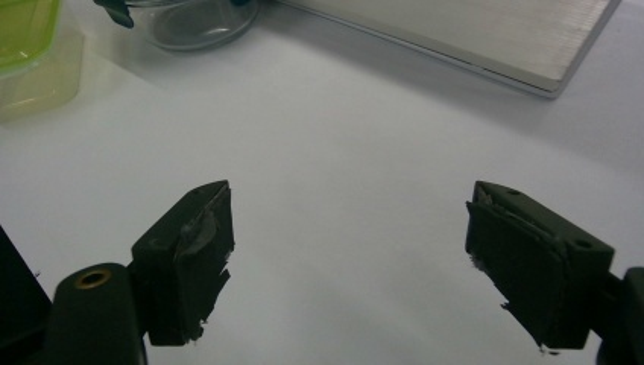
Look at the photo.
**Is the spot at pixel x=571, y=247 in excess of 0.1 m from the lens?**
No

**how far away is the spot at pixel x=289, y=172 from the camera in this shot
A rough figure will do.**
Approx. 0.22 m

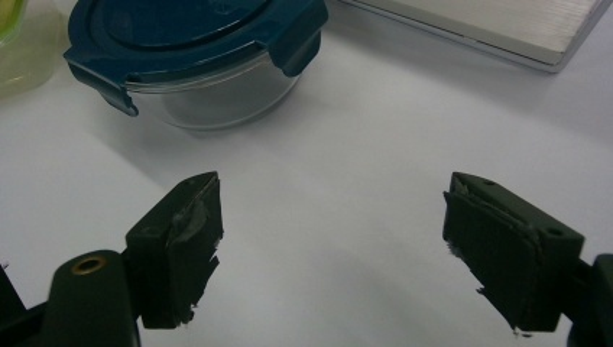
**Is the spot at pixel x=249, y=15 in excess of 0.1 m from the lens?**
Yes

**how far away is the spot at pixel x=320, y=178 from the camera in this shot
A rough figure will do.**
Approx. 0.19 m

